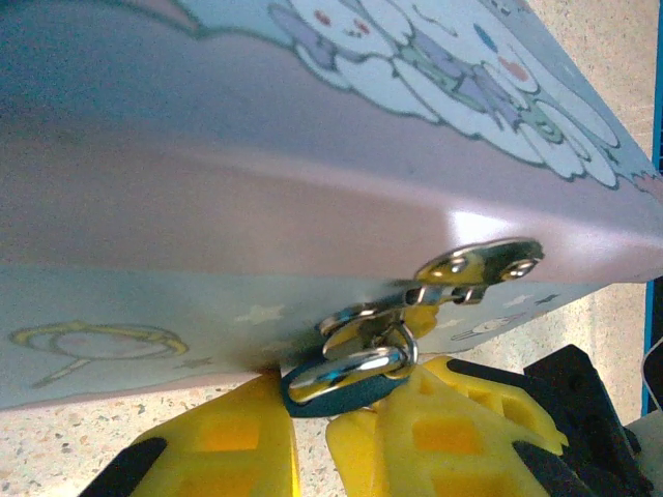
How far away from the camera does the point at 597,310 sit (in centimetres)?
41.1

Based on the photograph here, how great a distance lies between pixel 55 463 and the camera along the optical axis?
0.431 feet

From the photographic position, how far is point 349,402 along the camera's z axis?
2.95 inches

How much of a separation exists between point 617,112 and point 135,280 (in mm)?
523

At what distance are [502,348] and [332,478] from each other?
0.542ft

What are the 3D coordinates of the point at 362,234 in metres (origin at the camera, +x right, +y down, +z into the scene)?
(0.003, -0.001, 0.043)

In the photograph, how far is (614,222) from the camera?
6.8 cm

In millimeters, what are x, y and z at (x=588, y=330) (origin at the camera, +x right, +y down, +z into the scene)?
(258, 83, 400)

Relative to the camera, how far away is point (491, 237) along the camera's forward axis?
5.1cm

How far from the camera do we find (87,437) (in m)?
0.14

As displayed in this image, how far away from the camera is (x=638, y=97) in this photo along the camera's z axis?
462 millimetres

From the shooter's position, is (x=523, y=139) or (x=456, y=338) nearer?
(x=523, y=139)

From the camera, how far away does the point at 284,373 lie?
3.57 inches

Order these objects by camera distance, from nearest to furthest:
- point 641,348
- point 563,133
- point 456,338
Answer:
point 563,133 → point 456,338 → point 641,348

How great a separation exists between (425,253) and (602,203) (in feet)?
0.13

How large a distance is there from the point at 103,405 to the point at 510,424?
0.439ft

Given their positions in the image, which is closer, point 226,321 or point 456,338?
point 226,321

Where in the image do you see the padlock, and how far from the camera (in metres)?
(347, 375), 0.068 metres
